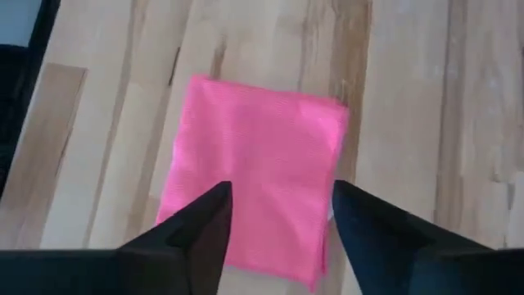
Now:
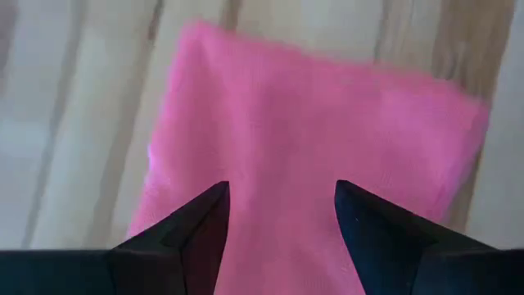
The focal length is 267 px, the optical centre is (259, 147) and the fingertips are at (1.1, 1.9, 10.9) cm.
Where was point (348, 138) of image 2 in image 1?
[284, 133]
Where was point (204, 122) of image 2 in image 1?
[205, 131]
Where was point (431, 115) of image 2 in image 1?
[325, 117]
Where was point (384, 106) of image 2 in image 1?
[301, 114]
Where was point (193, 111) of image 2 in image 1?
[198, 125]
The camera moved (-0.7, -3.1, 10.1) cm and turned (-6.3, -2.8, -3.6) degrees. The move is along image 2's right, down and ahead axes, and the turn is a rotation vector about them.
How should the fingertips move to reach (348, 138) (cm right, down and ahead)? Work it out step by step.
Same point in image 1: (284, 133)
Lens distortion: small
Without the rotation = (284, 133) rotated by (6.3, 2.8, 3.6) degrees = (299, 105)
Shift in x = 299 − 348 = -49 px
Pixels from centre = 299 − 259 = 40 px
Depth = (focal length × move right − pixels from centre × move ahead) ÷ shift = (267 × (-0.7) − 40 × 10.1) ÷ (-49) = (-186.9 − 404) ÷ (-49) = -590.9 ÷ (-49) = 12.1 cm
Right of the camera = (x − centre x) × depth ÷ focal length = (348 − 259) × 12.1 ÷ 267 = 4.0 cm
Down from the camera = (y − centre y) × depth ÷ focal length = (138 − 147) × 12.1 ÷ 267 = -0.4 cm
From the fingertips = (right, down, depth) − fingertips = (4.0, -0.4, 12.1) − (1.1, 1.9, 10.9) = (2.9, -2.3, 1.2) cm
Between the fingers? no
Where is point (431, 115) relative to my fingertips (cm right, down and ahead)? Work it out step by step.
Same point in image 1: (325, 117)
Lens distortion: small
Without the rotation = (325, 117) rotated by (6.3, 2.8, 3.6) degrees = (343, 91)
Shift in x = 343 − 431 = -88 px
Pixels from centre = 343 − 259 = 84 px
Depth = (focal length × move right − pixels from centre × move ahead) ÷ shift = (267 × (-0.7) − 84 × 10.1) ÷ (-88) = (-186.9 − 848.4) ÷ (-88) = -1035.3 ÷ (-88) = 11.8 cm
Right of the camera = (x − centre x) × depth ÷ focal length = (431 − 259) × 11.8 ÷ 267 = 7.6 cm
Down from the camera = (y − centre y) × depth ÷ focal length = (115 − 147) × 11.8 ÷ 267 = -1.4 cm
From the fingertips = (right, down, depth) − fingertips = (7.6, -1.4, 11.8) − (1.1, 1.9, 10.9) = (6.5, -3.3, 0.9) cm
Between the fingers? no
